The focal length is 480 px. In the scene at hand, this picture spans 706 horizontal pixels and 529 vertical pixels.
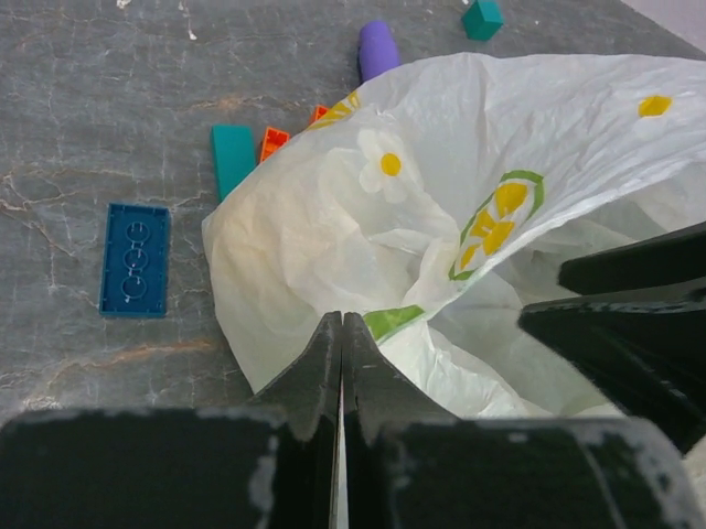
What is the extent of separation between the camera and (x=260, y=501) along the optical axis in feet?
0.100

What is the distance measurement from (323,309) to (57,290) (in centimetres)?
15.3

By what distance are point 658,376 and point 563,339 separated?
36 millimetres

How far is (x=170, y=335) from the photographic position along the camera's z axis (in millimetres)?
269

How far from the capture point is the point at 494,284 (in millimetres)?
308

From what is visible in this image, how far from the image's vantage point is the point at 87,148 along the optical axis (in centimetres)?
28.1

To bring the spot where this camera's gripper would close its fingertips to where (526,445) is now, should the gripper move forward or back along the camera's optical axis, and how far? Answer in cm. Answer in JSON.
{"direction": "back", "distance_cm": 11.7}

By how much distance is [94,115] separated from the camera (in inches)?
11.36

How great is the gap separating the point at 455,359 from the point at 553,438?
236 millimetres

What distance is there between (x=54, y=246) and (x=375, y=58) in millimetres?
261

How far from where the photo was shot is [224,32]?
0.346 metres

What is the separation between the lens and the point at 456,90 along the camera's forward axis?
24.0 cm

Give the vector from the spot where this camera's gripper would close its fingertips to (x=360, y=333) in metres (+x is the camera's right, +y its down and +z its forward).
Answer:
(0.005, -0.001, -0.023)

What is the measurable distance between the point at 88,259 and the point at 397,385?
0.766 ft

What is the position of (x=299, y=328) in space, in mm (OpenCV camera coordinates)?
(-24, 29, 211)

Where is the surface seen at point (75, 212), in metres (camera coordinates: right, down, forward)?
(-0.157, -0.030, 0.268)

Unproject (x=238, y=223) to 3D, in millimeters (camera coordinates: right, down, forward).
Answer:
(-54, -20, 226)

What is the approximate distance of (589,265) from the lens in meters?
0.232

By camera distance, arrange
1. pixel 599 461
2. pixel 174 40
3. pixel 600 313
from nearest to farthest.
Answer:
pixel 599 461 → pixel 600 313 → pixel 174 40

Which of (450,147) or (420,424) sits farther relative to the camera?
(450,147)

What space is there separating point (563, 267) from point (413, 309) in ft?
0.296

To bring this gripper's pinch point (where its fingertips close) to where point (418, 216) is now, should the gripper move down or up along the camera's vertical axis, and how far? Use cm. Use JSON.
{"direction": "up", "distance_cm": 4.2}

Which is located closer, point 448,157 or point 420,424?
point 420,424

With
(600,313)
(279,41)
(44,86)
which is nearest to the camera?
(600,313)

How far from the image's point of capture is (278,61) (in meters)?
0.359

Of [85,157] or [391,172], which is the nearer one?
[391,172]

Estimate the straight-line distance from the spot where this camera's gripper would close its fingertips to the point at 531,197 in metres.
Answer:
0.097
